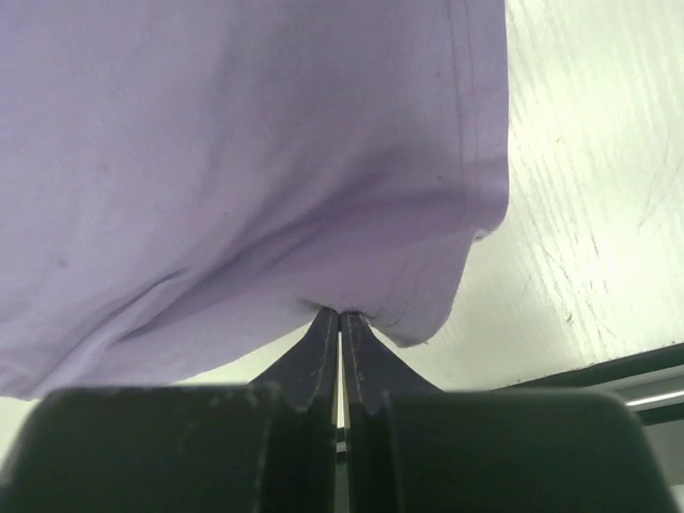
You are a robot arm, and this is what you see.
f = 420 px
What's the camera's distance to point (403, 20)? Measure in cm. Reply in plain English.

The camera is separated from point (403, 20) by 15.5 cm.

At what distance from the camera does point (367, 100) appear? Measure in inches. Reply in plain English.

The camera sees point (367, 100) at a depth of 6.8 in.

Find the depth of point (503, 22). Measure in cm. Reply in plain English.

The camera is separated from point (503, 22) by 15.3 cm.

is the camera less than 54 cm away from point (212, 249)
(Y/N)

Y

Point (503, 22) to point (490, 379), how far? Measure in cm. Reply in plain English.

From point (503, 22) to point (490, 379) it is 19.8 cm.

